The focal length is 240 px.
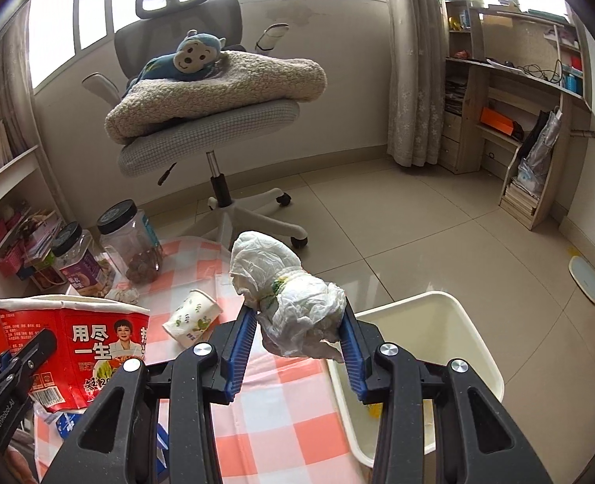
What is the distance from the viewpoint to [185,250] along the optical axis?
50.8 cm

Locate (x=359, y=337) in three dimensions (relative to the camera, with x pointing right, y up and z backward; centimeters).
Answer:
(2.3, -3.6, -8.4)

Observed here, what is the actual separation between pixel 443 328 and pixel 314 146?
3.922 feet

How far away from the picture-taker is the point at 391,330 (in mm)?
358

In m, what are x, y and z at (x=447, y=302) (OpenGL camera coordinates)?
(0.240, -0.097, -0.326)

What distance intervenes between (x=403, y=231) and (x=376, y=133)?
2.596ft

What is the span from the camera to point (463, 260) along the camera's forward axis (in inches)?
28.14

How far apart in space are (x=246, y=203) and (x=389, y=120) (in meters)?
0.944

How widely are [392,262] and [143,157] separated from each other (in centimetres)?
76.3

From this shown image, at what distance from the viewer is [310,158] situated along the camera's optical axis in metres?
1.331

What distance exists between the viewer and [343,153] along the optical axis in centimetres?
135.7

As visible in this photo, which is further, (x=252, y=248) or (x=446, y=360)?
(x=446, y=360)

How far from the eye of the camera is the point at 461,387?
0.052 metres

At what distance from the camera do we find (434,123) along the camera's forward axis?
107.0 cm

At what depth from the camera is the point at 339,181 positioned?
1232 mm

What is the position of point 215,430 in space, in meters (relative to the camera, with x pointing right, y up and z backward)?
(-0.103, -0.233, -0.221)

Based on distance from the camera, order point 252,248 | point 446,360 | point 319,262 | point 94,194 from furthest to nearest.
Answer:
1. point 94,194
2. point 319,262
3. point 446,360
4. point 252,248

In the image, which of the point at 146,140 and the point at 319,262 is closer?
the point at 146,140

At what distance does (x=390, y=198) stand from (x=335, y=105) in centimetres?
60.8

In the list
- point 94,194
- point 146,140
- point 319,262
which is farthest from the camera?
point 94,194

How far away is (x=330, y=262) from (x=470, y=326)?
546mm

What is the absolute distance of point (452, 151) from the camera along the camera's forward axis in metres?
1.157

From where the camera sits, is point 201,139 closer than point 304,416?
No
